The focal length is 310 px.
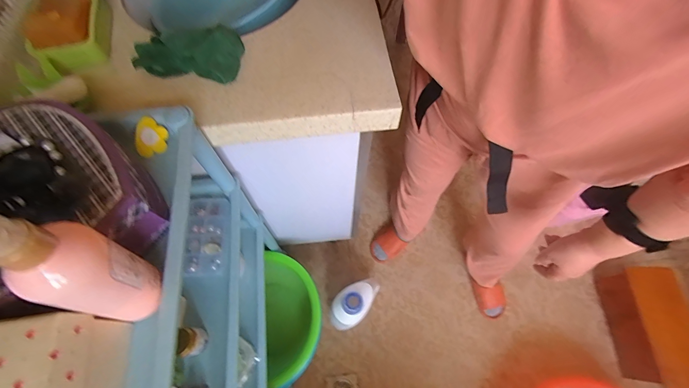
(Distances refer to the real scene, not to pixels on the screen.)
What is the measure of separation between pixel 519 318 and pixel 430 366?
0.358 meters

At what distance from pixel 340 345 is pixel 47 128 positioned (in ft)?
3.196

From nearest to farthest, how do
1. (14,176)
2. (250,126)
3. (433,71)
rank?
1. (14,176)
2. (433,71)
3. (250,126)

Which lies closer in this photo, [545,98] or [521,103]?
[545,98]

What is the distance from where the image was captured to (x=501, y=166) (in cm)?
43.5

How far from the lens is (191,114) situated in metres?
0.369

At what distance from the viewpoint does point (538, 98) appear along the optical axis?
0.921 ft

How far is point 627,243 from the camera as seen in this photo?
15.50 inches

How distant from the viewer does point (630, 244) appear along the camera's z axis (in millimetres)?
393

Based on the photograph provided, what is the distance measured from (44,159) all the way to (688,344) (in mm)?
1409

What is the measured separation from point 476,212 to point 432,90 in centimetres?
87.0

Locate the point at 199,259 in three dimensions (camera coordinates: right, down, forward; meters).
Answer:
(-0.235, 0.106, 0.497)

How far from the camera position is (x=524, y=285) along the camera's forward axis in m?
1.110

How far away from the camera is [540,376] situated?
98.5 cm

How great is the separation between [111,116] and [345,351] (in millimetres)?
944

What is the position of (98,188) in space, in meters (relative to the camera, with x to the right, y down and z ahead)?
(-0.221, -0.005, 0.274)

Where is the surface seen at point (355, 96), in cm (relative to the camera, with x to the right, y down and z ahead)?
(1.5, -14.0, 44.0)

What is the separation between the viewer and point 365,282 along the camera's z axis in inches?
35.20

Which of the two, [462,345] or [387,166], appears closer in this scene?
[462,345]

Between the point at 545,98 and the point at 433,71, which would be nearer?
the point at 545,98

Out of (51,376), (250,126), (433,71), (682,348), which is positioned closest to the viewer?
(51,376)

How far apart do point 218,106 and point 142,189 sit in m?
0.183

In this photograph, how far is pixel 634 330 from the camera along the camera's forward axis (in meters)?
0.918
